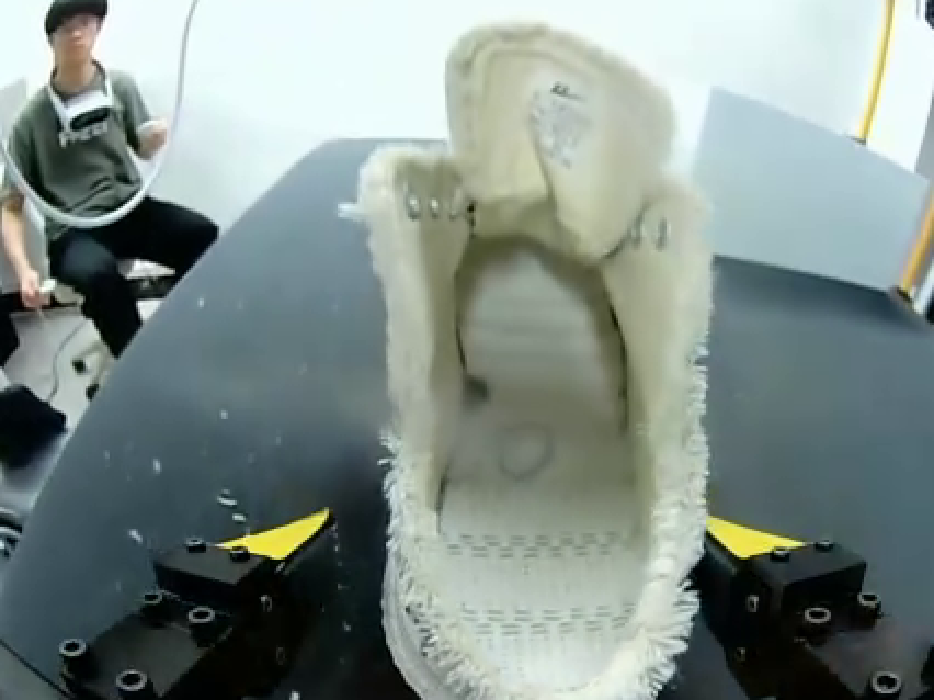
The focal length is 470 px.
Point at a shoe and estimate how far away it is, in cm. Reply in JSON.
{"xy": [536, 497], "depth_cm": 14.2}
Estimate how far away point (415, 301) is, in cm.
10.8
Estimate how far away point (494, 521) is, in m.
0.13
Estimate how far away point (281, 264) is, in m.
0.27
